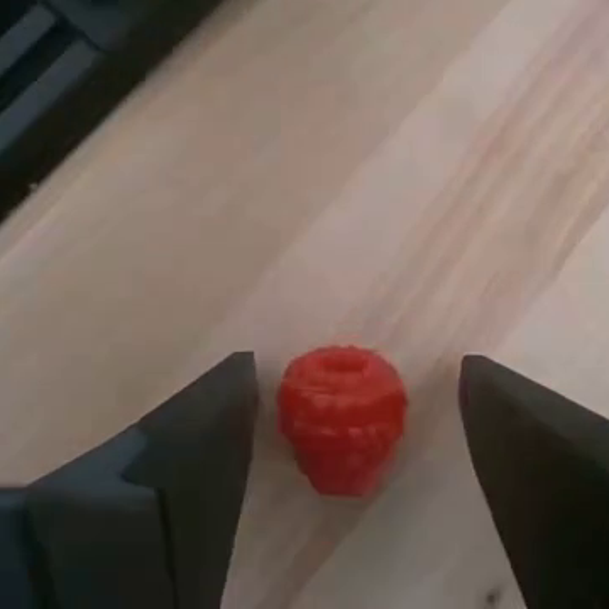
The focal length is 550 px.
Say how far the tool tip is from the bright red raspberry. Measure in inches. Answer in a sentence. The distance separating the bright red raspberry from the fingertips is 0.6 inches.
